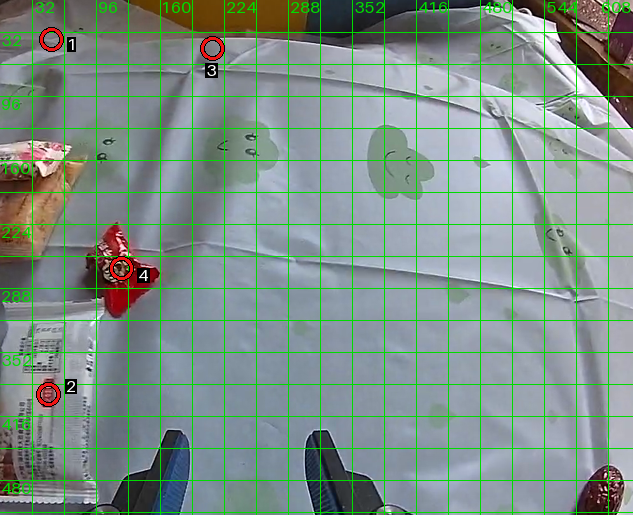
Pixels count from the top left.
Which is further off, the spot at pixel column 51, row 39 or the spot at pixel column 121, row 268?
The spot at pixel column 51, row 39 is further away.
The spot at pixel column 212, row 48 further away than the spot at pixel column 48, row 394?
Yes
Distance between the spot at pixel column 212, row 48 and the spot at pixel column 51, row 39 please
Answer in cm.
Best guess: 27.8 cm.
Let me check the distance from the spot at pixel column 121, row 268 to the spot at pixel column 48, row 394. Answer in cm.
I'd say 6.5 cm.
